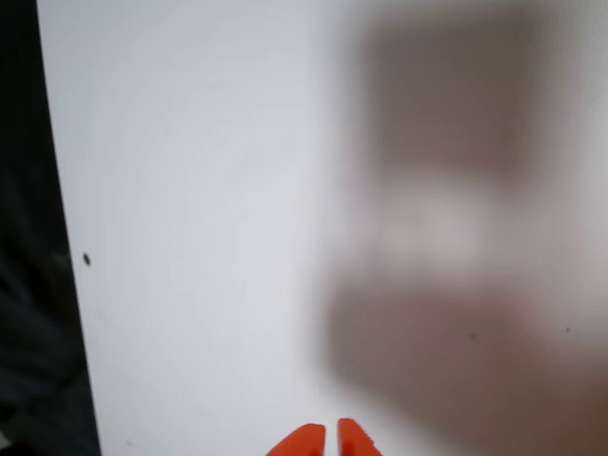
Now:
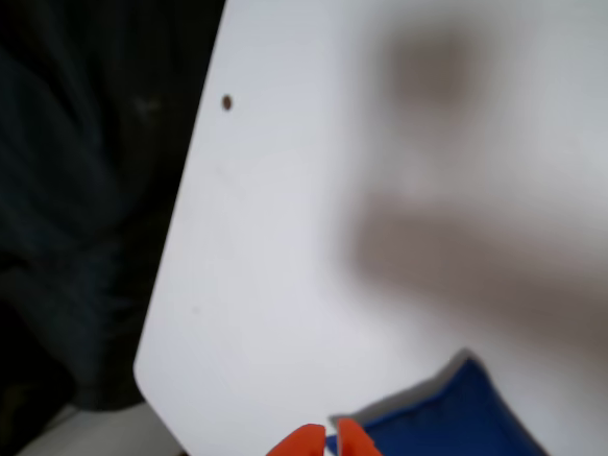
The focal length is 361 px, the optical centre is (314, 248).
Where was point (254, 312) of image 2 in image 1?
[174, 448]
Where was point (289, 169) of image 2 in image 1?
[147, 311]
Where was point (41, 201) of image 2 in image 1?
[6, 358]
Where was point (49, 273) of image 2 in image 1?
[46, 413]
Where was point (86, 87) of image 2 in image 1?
[6, 255]
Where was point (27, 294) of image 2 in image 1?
[35, 435]
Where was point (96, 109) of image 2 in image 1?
[21, 270]
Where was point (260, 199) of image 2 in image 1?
[138, 341]
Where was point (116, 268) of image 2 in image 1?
hidden
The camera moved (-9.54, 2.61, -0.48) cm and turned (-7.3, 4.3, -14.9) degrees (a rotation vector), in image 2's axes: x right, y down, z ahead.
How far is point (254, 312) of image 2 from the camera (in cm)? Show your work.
Match in image 1: (174, 448)
Lens distortion: small
Without the rotation = (174, 448) rotated by (7.3, -4.3, 14.9) degrees = (110, 354)
Parallax in x = 110 − 254 = -144 px
Pixels from centre = 110 − 314 = -204 px
Depth = (focal length × move right − pixels from centre × move ahead) ÷ parallax = (361 × (-9.54) − (-204) × (-0.48)) ÷ (-144) = (-3443.94 − 97.92) ÷ (-144) = -3541.86 ÷ (-144) = 24.6 cm
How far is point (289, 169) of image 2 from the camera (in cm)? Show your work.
Match in image 1: (147, 311)
Lens distortion: small
Without the rotation = (147, 311) rotated by (7.3, -4.3, 14.9) degrees = (109, 217)
Parallax in x = 109 − 289 = -180 px
Pixels from centre = 109 − 314 = -205 px
Depth = (focal length × move right − pixels from centre × move ahead) ÷ parallax = (361 × (-9.54) − (-205) × (-0.48)) ÷ (-180) = (-3443.94 − 98.4) ÷ (-180) = -3542.34 ÷ (-180) = 19.7 cm
